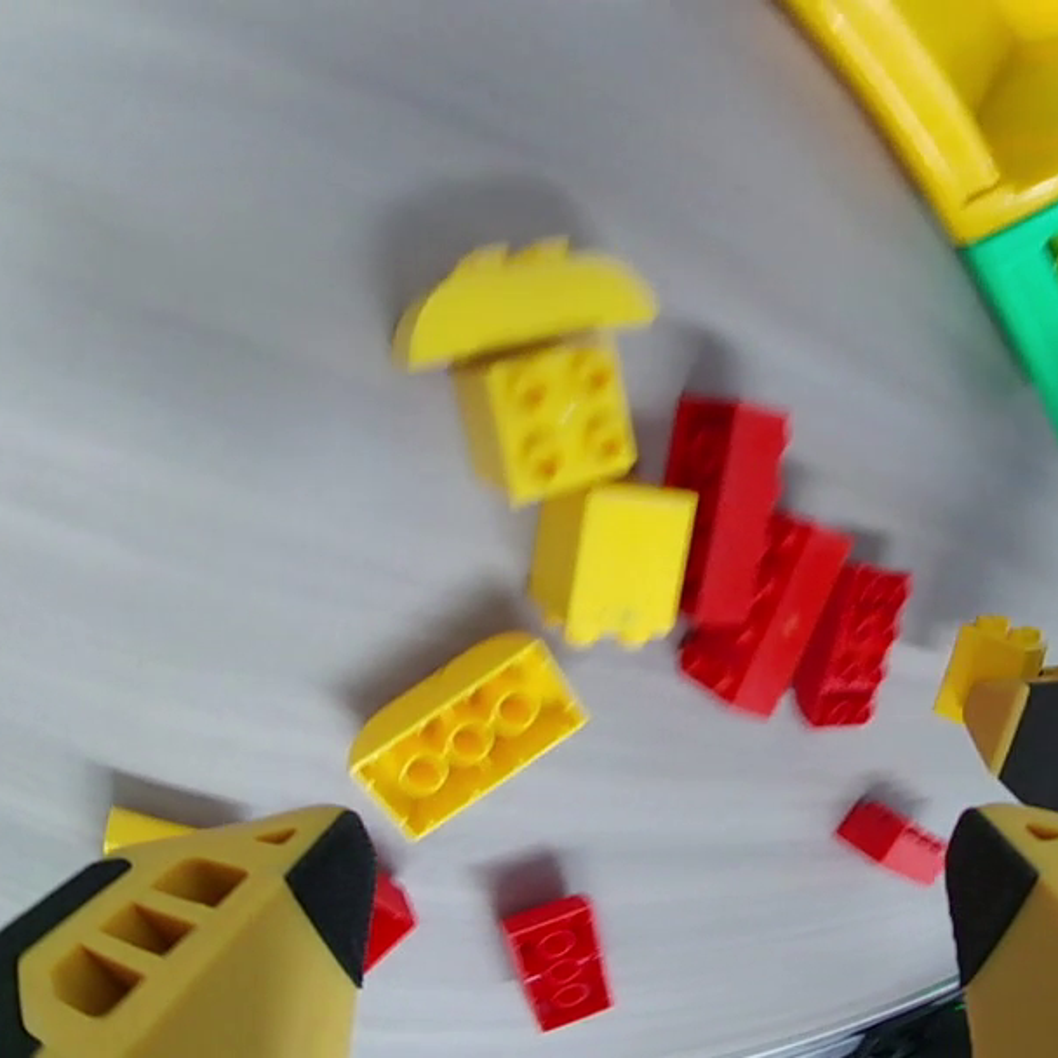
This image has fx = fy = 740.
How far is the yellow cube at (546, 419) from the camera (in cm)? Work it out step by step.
Actual size ≈ 3.4 cm
Edge pixels: (530, 349), (564, 491)
Size in the image = sqrt((564 - 530)^2 + (491 - 349)^2) = 146 px
Distance = focal length * actual size / size in the image = 740 * 3.4 / 146 = 17.2 cm
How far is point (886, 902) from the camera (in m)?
0.355
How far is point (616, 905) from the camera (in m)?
0.255
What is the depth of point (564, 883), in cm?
24.1
